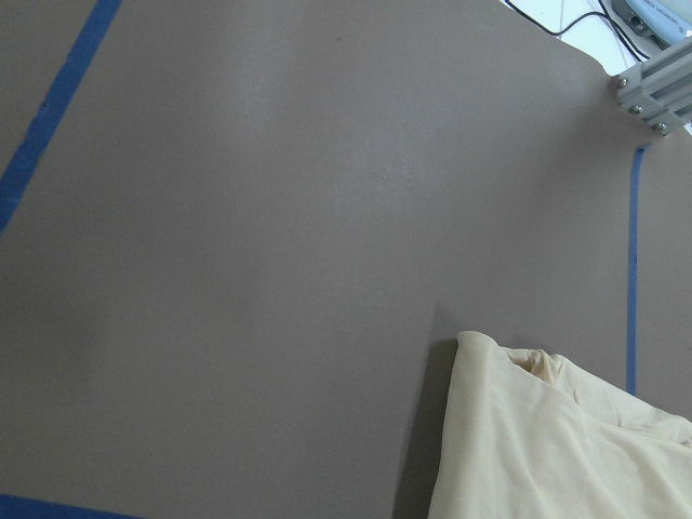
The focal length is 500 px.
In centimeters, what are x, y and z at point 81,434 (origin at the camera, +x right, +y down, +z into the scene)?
(-10.8, 7.0, 20.5)

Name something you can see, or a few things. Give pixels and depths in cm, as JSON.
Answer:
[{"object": "shirt", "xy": [541, 431], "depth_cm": 30.6}]

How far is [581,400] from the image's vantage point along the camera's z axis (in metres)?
0.335

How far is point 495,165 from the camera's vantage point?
1.150 feet

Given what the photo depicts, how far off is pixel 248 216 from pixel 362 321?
8.4 centimetres

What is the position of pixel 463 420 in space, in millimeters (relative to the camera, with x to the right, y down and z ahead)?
(65, 87, 278)

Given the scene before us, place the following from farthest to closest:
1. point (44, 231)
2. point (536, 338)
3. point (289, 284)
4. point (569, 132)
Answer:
1. point (569, 132)
2. point (536, 338)
3. point (289, 284)
4. point (44, 231)

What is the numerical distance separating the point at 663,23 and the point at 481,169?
0.531 m

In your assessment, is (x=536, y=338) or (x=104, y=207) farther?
(x=536, y=338)

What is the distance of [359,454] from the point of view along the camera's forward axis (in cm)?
25.8

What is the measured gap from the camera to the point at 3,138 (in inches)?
8.55

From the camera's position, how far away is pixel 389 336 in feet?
0.925

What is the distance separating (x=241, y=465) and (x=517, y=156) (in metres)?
0.275

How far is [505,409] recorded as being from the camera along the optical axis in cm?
29.7

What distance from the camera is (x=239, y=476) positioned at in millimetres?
229

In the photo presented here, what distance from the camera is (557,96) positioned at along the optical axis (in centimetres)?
40.0

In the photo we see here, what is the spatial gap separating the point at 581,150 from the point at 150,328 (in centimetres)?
34.4

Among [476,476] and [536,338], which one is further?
[536,338]
